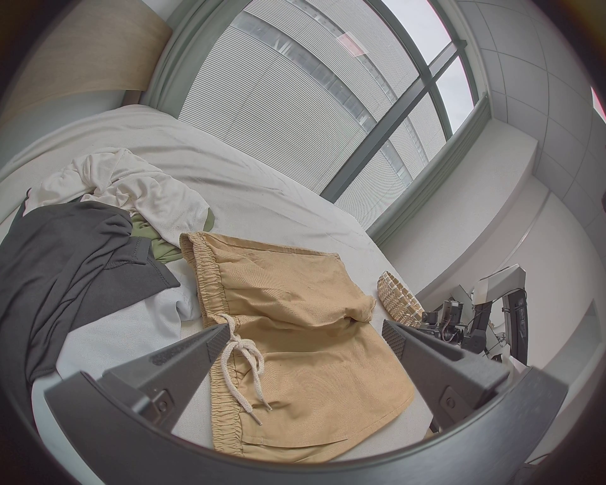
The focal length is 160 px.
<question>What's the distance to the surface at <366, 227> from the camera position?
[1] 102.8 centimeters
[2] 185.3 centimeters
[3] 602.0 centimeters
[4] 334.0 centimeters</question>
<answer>2</answer>
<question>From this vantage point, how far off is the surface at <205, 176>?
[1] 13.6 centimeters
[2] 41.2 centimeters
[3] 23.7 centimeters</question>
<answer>2</answer>
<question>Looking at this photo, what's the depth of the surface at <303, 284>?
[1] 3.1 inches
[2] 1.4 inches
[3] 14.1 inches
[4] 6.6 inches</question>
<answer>3</answer>
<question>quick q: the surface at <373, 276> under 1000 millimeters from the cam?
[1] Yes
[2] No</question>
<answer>1</answer>
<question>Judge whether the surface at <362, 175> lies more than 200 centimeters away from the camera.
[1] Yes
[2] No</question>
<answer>2</answer>
